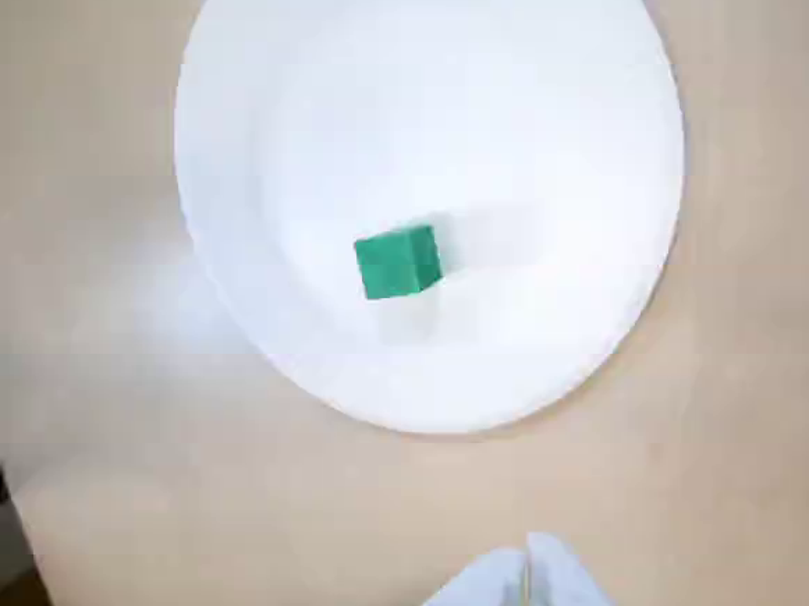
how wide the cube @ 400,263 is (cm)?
3.1
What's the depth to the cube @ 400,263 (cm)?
17.7
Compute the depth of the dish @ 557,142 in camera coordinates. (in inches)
6.3
